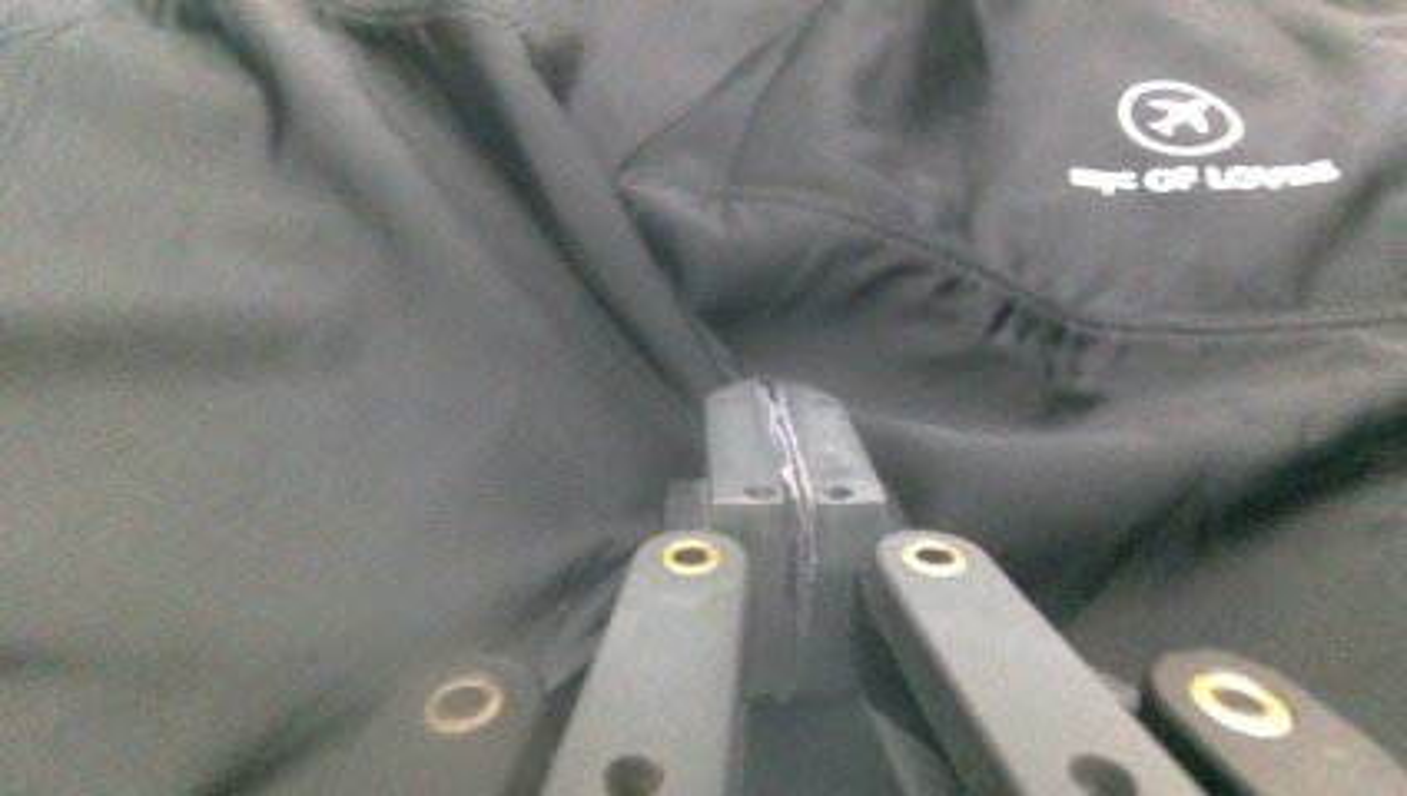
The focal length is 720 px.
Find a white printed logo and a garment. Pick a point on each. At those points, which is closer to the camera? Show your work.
White printed logo: at (1199, 127), depth ≈ 16.5 cm
Garment: at (413, 233), depth ≈ 13.4 cm
Compare the depths: 13.4 < 16.5
Answer: garment
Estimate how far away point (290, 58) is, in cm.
15.9
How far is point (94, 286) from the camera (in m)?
0.115
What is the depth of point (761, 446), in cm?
8.8
